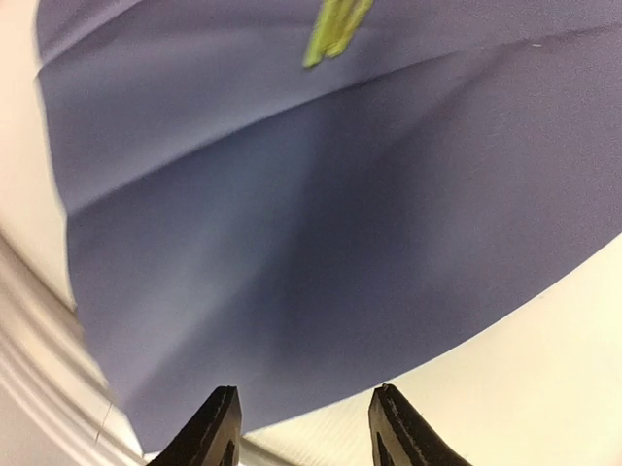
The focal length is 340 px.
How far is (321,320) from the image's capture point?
153 mm

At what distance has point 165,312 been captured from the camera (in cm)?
16.1

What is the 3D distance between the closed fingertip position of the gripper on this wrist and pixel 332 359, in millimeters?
60

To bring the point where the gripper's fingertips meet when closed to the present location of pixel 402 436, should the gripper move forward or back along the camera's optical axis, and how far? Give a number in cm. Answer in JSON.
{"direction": "back", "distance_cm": 2.4}

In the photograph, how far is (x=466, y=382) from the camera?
5.91 inches

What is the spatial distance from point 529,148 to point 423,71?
0.07 metres

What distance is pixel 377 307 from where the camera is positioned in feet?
0.50

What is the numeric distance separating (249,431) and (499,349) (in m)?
0.14

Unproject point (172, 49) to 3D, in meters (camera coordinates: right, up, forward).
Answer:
(-0.076, 0.106, 0.163)

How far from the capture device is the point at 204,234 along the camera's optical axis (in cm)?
15.7

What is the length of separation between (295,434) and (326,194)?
0.413 ft

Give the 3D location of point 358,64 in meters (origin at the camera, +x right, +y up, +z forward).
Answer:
(0.028, 0.086, 0.154)

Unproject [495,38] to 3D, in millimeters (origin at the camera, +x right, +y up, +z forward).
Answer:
(110, 112, 149)

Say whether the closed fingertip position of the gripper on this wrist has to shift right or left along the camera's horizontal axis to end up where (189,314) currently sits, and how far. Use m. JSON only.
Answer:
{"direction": "left", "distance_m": 0.060}

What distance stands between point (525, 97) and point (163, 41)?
0.687 ft

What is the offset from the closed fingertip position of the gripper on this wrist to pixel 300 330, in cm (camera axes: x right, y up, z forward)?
(-0.4, 0.6, 5.9)

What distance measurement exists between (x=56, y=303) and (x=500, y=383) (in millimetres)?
262

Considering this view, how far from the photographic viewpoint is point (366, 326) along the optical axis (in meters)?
0.15

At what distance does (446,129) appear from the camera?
0.495 feet

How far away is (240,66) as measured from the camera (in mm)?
159

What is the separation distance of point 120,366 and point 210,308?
68mm

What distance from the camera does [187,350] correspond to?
160 mm
